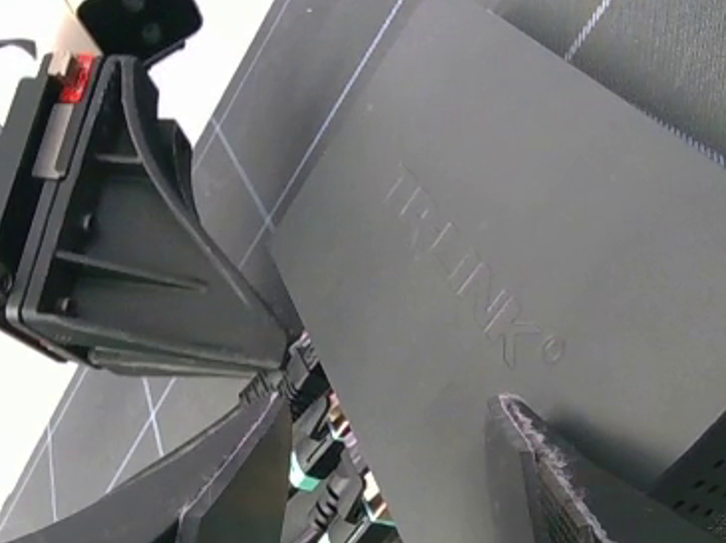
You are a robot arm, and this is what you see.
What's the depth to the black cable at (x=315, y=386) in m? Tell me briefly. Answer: Roughly 0.233 m from the viewpoint.
